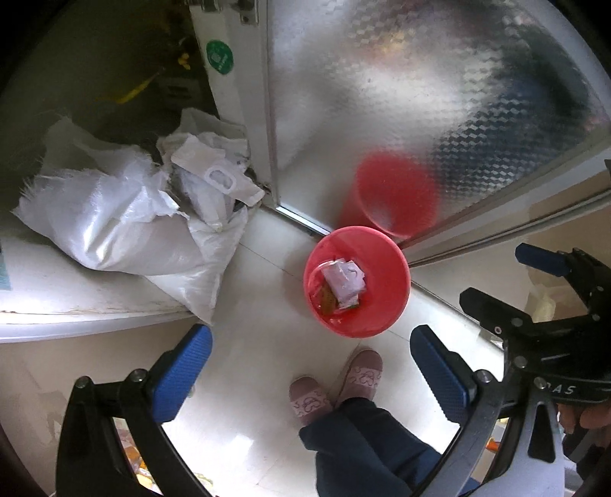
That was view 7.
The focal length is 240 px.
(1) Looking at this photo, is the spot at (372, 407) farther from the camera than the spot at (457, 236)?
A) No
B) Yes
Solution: B
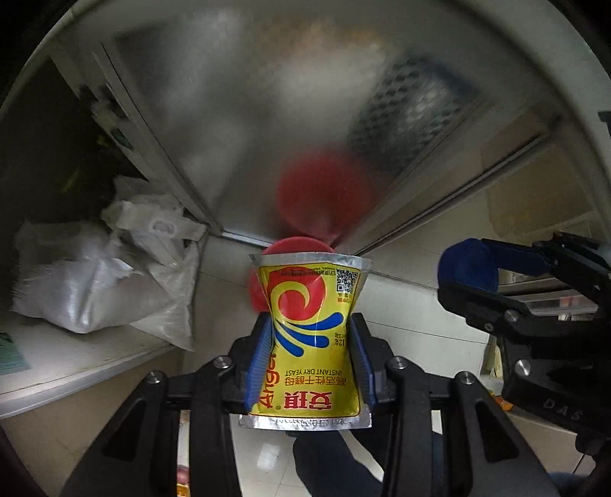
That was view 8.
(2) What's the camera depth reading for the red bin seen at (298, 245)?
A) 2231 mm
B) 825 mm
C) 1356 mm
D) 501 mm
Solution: D
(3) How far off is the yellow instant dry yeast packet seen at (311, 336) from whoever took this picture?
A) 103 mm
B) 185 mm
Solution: A
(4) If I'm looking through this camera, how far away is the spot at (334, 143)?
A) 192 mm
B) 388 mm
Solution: A
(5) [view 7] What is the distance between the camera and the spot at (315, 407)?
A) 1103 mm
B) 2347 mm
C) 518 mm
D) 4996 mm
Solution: C
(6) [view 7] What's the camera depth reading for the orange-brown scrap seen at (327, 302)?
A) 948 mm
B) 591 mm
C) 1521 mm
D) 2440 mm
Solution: B
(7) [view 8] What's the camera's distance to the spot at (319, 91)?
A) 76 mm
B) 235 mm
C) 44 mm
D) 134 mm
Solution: D
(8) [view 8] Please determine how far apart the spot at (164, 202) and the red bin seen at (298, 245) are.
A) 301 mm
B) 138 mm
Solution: A
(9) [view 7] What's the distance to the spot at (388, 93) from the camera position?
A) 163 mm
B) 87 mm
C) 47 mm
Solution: A
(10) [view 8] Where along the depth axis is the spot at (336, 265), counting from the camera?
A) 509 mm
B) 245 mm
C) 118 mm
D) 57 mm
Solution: C
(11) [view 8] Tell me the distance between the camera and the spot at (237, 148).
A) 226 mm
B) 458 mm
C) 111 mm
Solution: A
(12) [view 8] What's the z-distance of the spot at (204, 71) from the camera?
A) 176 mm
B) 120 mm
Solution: B
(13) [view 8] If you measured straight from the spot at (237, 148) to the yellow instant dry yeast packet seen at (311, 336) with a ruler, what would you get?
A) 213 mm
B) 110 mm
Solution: A
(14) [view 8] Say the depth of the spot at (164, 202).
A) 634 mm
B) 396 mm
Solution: B
